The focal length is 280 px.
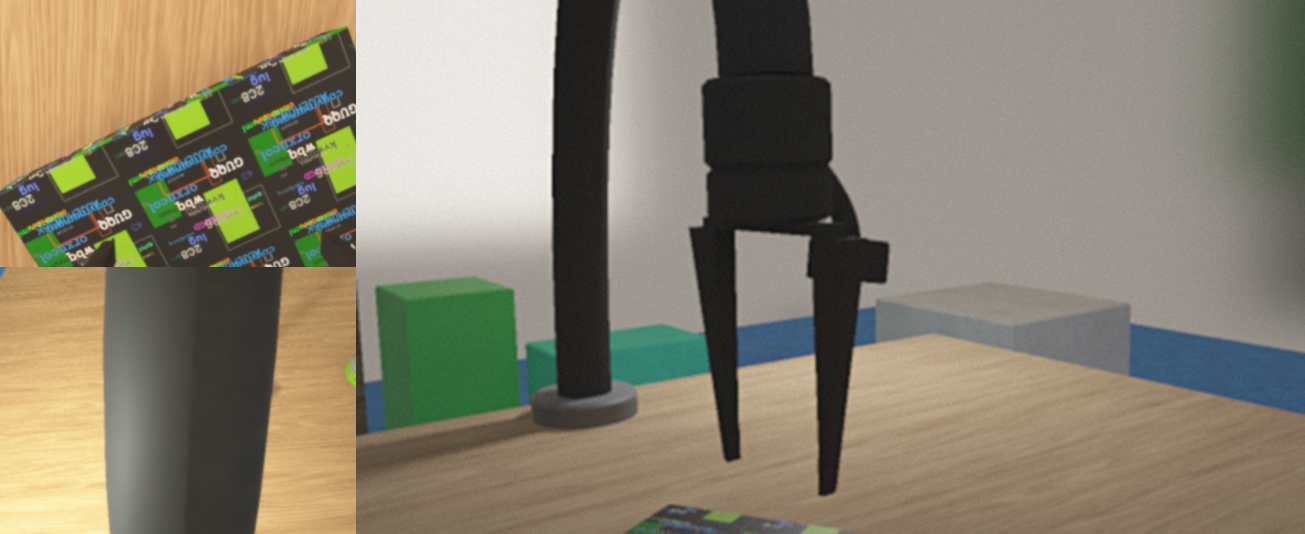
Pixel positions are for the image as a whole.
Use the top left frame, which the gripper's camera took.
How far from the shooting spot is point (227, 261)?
0.149 metres

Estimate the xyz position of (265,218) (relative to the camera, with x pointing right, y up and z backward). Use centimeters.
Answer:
(4.5, -4.3, -14.4)

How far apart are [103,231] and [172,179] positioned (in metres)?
0.044

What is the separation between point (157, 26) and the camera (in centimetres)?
14.7

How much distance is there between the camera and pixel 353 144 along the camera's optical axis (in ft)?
0.442

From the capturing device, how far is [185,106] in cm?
13.2

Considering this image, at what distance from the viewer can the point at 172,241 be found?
14.7 centimetres

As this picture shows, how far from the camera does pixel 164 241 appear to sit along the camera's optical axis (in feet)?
0.483

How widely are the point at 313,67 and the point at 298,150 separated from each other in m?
0.040

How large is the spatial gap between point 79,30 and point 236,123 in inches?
3.70

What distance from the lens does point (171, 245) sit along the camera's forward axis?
0.148 metres

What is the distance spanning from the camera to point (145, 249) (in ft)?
0.486

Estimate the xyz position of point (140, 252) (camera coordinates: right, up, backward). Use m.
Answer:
(-0.018, -0.060, -0.149)
